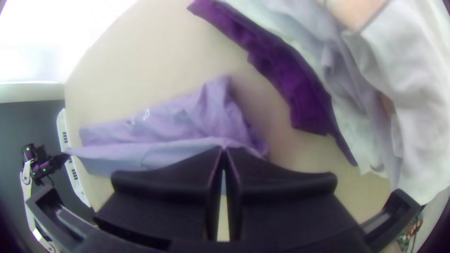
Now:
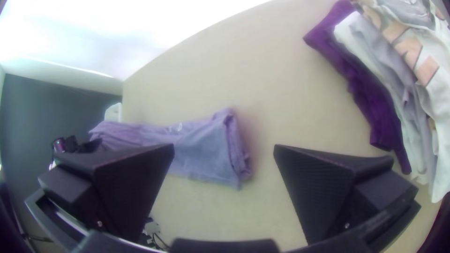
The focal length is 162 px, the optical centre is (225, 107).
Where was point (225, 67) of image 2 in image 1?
[125, 56]
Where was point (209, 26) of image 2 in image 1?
[116, 15]
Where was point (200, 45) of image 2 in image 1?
[109, 37]
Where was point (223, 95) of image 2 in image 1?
[125, 87]
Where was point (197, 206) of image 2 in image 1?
hidden
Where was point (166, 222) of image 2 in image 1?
hidden
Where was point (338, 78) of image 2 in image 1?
[237, 48]
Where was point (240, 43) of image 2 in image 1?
[138, 28]
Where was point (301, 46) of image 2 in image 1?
[195, 17]
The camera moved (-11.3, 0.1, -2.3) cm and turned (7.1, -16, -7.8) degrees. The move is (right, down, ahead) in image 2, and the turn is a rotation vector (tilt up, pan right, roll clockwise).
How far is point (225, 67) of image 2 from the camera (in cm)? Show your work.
Same point in image 1: (125, 56)
Lens distortion: too large to triangulate
Depth ≈ 37.3 cm
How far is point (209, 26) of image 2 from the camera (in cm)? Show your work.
Same point in image 1: (116, 15)
Lens distortion: too large to triangulate
Depth ≈ 42.6 cm
